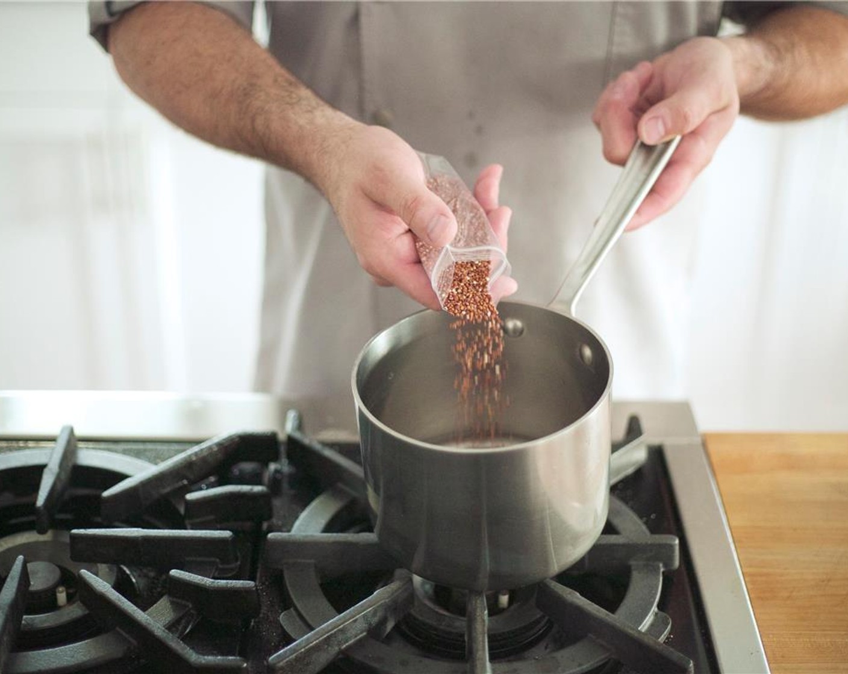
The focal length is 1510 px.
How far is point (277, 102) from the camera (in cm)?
121.3
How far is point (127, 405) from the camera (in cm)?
114.0
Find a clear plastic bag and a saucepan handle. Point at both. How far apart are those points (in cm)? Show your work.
Clear plastic bag: pixel (467, 232), depth ≈ 105.3 cm
Saucepan handle: pixel (615, 217), depth ≈ 105.4 cm
Offset in the image plane ≈ 10.4 cm
Depth offset = 105.4 - 105.3 = 0.1 cm
Distance = √(offset in the image plane² + depth offset²) = √(10.4² + 0.1²) = 10.4 cm
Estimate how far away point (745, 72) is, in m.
1.255
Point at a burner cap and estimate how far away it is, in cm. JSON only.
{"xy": [43, 585], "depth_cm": 94.4}
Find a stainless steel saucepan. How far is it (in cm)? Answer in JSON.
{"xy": [536, 447], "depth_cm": 82.7}
